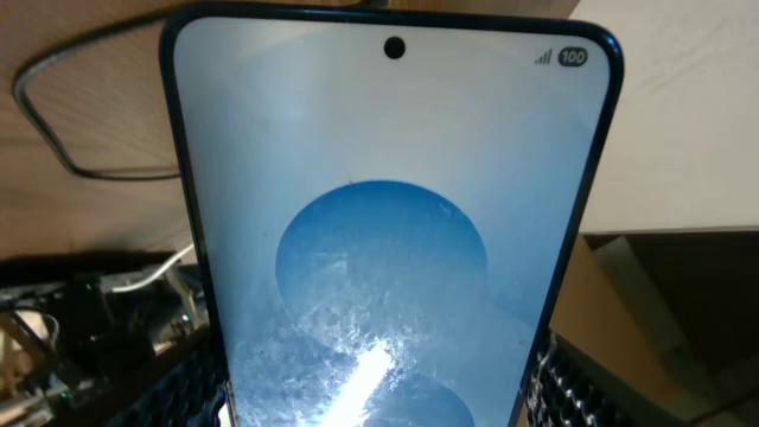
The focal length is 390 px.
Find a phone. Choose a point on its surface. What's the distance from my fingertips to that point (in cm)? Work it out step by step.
Where the fingertips would meet: at (378, 350), depth ≈ 9.5 cm
Phone: at (391, 132), depth ≈ 6.5 cm
Forward = object depth − fingertip depth = 6.5 − 9.5 = -3.0 cm
Right of the fingertips ≈ 0.3 cm
Down from the fingertips ≈ -4.7 cm
Distance = √(forward² + right² + down²) = √((-3.0)² + 0.3² + (-4.7)²) = 5.6 cm
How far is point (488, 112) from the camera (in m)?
0.064
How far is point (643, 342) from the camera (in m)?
0.850
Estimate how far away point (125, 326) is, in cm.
48.4
